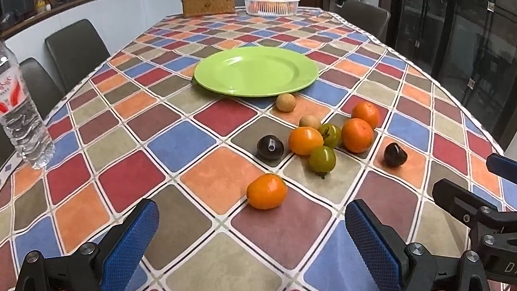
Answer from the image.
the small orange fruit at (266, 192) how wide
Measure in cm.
3.5 cm
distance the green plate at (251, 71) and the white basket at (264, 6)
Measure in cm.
66.5 cm
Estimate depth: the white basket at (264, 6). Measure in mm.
898 mm
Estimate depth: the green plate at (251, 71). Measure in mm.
415 mm
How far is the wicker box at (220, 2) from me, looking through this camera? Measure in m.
0.950 m
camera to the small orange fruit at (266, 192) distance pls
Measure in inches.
7.4 in
